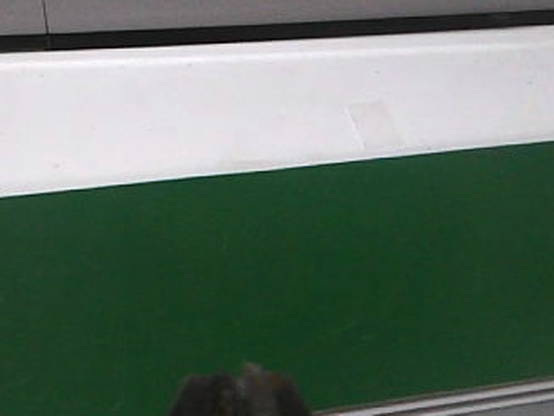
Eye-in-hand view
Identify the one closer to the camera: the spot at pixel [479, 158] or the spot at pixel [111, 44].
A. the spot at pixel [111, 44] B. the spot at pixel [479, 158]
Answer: B
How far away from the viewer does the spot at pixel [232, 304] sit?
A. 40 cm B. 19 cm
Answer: A
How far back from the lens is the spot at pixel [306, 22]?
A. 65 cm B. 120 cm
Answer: A
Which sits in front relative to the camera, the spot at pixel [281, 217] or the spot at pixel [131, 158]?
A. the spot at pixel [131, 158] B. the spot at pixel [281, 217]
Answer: B
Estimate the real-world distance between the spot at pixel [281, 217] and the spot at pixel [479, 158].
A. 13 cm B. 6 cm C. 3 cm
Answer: A
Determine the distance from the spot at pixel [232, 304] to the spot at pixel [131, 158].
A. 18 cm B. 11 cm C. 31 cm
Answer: A
